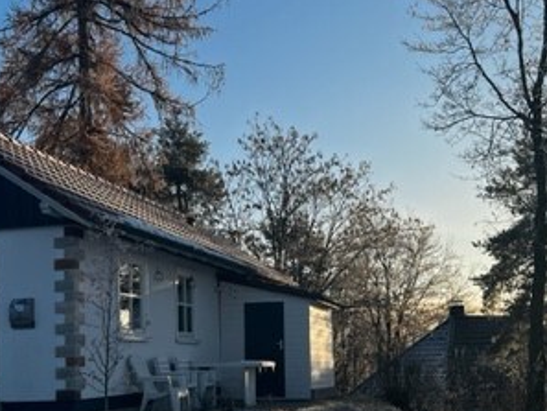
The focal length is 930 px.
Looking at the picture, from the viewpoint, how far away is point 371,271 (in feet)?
138

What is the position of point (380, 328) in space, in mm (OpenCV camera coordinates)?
(4906, 5672, 42406)

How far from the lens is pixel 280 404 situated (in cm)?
1829

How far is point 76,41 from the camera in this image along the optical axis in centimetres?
2796

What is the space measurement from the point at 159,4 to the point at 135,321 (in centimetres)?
1475

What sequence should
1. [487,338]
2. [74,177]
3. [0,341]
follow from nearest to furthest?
[0,341], [74,177], [487,338]

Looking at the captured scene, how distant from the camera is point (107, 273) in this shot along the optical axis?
47.8 feet

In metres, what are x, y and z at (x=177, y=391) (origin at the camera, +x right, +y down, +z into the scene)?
(-1.56, 3.03, 14.93)

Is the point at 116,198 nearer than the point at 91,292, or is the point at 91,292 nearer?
the point at 91,292

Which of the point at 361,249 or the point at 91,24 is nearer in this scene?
the point at 91,24

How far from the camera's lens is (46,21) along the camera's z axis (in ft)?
91.3

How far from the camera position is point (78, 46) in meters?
27.7

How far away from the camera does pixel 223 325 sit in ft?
65.9

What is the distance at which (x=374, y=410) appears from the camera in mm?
18105

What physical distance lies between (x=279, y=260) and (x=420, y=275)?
7.58m

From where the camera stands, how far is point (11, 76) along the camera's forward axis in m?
27.2

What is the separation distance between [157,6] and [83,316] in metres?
16.1

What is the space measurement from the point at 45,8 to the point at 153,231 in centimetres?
1396

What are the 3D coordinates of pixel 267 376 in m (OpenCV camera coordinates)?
(-0.12, 3.81, 20.47)

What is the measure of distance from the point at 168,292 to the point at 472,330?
24046 millimetres

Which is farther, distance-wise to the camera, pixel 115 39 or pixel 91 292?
pixel 115 39

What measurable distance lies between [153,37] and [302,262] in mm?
14767

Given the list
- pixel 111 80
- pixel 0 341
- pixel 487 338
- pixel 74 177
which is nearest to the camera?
pixel 0 341
